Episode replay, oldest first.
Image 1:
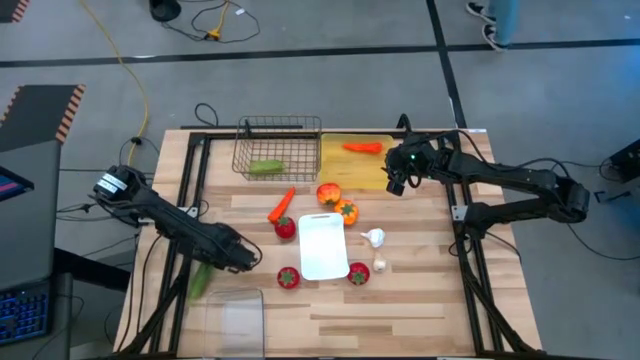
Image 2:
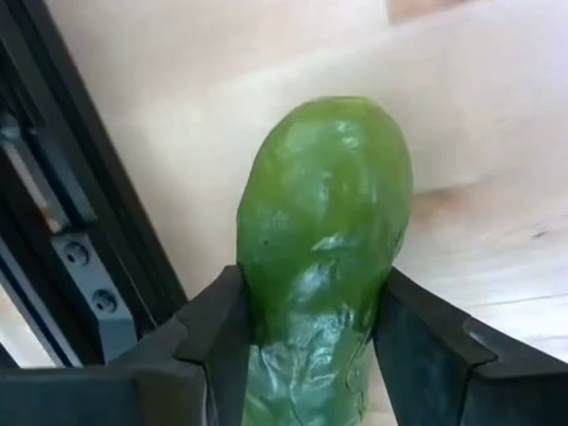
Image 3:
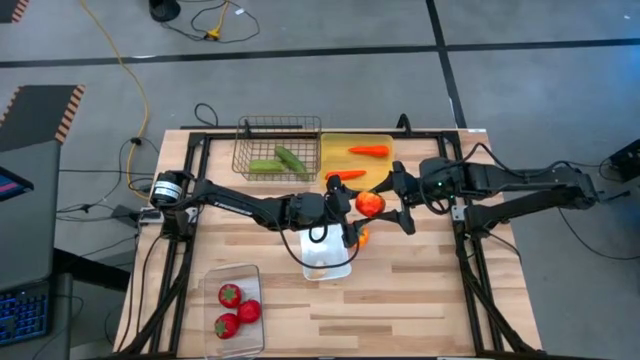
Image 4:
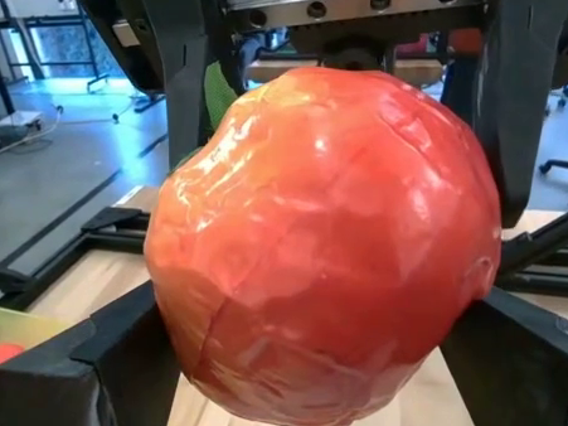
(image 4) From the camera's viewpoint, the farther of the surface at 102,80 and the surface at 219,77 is the surface at 102,80.
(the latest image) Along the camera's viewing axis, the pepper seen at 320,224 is 2.6in out.
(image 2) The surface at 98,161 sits 5.2in from the camera.
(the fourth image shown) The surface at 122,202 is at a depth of 24.7in.
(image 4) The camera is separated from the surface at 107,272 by 19.6in.
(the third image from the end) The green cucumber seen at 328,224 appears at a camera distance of 3.2in.
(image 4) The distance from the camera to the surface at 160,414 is 3.2in.
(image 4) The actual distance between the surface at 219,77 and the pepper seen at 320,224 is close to 2.7in.
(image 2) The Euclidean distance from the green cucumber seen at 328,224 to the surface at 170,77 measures 3.0in.
